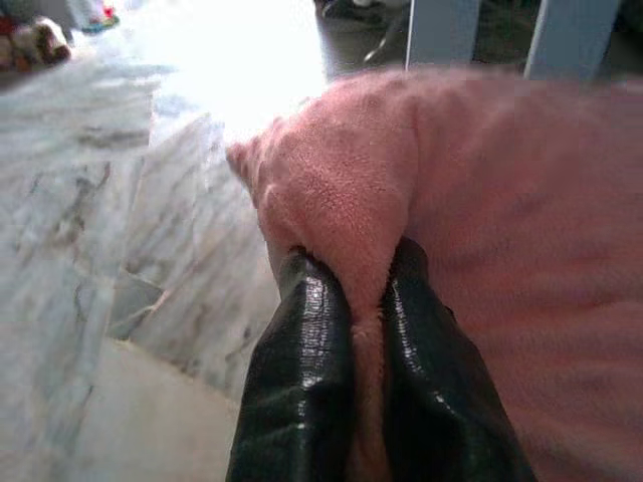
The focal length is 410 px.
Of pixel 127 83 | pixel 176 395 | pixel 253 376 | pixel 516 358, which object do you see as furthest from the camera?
pixel 127 83

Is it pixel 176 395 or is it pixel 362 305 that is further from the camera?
pixel 176 395

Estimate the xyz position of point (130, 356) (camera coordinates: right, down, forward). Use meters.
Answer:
(-0.292, 0.171, 0.608)

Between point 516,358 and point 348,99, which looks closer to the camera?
point 516,358

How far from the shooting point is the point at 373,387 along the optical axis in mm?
63

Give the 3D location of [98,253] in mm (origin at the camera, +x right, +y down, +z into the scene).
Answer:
(-421, 20, 756)

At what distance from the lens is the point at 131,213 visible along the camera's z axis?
81.9cm

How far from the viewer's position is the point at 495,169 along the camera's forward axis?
11.2 centimetres

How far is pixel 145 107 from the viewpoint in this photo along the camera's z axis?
1.086 metres

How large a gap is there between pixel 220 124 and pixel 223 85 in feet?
0.658

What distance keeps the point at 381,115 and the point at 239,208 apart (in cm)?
72.6

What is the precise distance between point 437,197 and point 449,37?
0.755 ft

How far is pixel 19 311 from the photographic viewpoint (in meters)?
0.680

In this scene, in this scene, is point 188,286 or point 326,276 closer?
point 326,276

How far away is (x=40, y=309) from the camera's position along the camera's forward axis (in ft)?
2.229

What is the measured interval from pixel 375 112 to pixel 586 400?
0.257 feet

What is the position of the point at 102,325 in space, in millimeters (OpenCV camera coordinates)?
(-356, 133, 650)

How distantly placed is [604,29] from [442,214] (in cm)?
27.2

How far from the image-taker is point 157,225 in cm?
79.1

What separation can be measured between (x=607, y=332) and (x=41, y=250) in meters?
0.911

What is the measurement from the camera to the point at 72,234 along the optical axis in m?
0.793

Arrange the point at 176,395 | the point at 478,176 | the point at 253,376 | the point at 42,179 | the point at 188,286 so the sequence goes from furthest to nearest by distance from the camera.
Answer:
the point at 42,179, the point at 188,286, the point at 176,395, the point at 478,176, the point at 253,376

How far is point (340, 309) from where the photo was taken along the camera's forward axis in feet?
0.216
